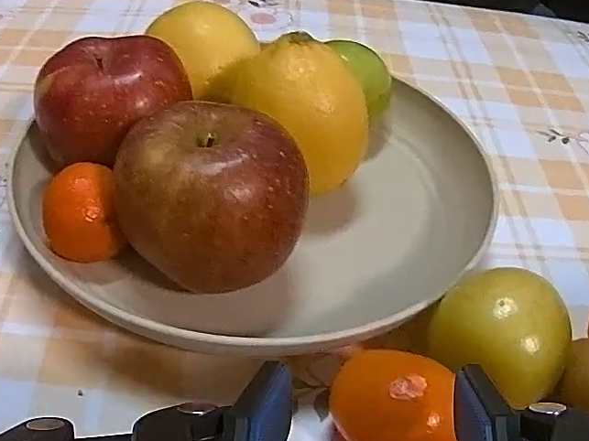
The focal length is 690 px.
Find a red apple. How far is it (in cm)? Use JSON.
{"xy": [207, 177], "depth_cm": 20.1}
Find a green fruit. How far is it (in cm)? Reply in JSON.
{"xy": [502, 322], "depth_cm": 20.2}
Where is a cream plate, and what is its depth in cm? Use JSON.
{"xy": [385, 243], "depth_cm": 27.5}
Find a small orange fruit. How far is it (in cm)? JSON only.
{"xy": [80, 222], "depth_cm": 22.0}
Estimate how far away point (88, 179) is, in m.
0.223
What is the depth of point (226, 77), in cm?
28.2
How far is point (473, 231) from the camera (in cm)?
26.4
